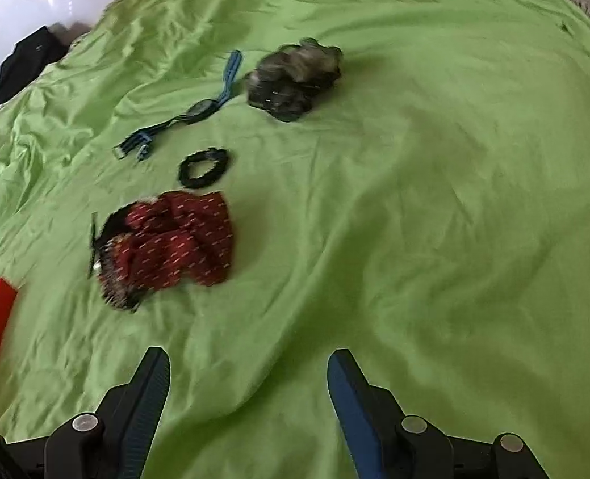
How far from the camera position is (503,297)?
0.454 ft

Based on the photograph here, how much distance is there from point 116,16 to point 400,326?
59.9 centimetres

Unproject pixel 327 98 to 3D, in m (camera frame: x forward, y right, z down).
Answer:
(0.299, 0.033, -0.128)

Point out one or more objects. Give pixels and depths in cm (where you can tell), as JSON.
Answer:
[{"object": "blue-striped watch", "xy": [197, 107], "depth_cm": 41.5}, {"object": "dark patterned scrunchie", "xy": [118, 276], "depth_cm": 20.8}, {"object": "red scrunchie", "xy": [186, 242], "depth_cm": 21.0}, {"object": "black garment", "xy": [19, 69], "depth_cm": 55.3}, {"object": "black bracelet", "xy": [204, 168]}, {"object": "grey scrunchie", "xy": [294, 78], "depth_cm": 26.1}]

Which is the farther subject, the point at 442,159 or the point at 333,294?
the point at 442,159

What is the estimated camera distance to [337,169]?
0.771ft

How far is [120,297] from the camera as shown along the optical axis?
227 mm

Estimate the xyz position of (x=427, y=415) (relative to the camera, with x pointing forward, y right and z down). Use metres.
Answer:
(0.119, 0.055, 0.068)

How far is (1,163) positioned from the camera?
54.4cm

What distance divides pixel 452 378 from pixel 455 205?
3.79 inches

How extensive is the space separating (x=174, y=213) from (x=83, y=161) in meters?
0.354

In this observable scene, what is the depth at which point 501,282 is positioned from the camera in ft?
0.469

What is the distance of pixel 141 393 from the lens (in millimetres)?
81

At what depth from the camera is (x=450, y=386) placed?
12.4cm

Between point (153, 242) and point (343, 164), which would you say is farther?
point (343, 164)

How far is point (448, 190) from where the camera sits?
0.188m

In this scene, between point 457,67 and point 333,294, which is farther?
point 457,67
